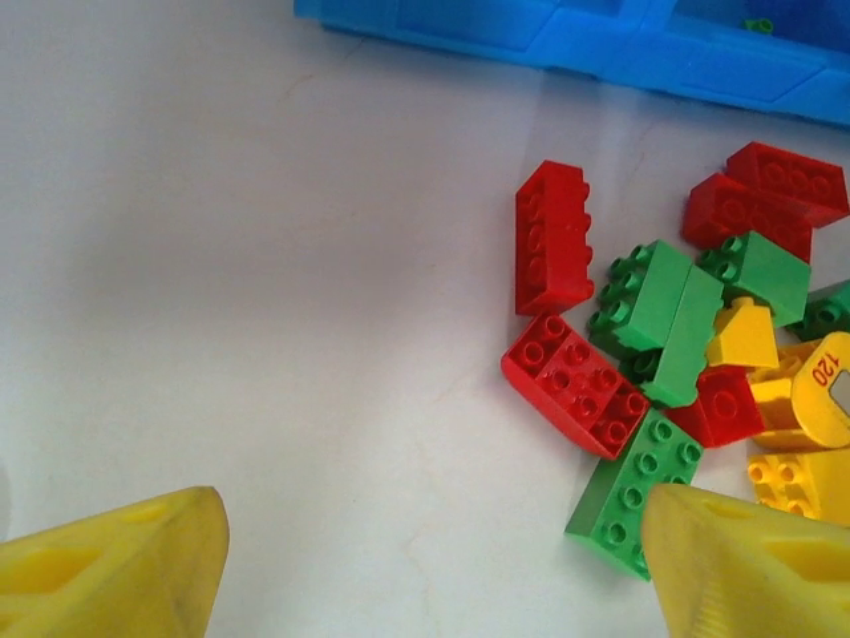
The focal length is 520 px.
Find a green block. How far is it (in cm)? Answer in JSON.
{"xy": [659, 455], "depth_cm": 22.1}
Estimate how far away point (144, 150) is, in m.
0.22
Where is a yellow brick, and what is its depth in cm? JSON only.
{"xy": [745, 342], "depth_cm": 23.4}
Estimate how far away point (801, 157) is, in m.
0.29
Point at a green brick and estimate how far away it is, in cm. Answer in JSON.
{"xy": [630, 324], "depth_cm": 22.1}
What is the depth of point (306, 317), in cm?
21.6
